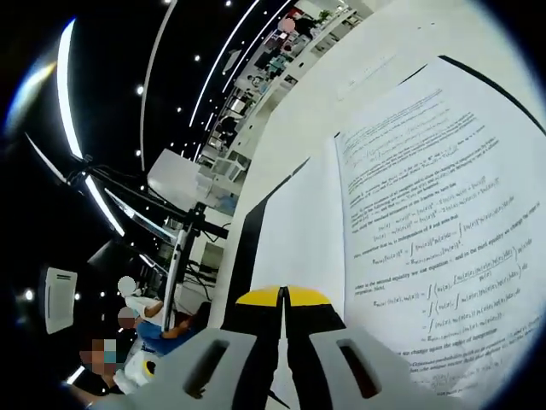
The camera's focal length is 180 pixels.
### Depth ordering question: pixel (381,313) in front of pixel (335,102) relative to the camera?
Yes

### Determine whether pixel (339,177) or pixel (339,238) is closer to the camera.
Pixel (339,238), I think.

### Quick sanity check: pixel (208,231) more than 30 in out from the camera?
No

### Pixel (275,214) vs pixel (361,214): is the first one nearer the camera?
No

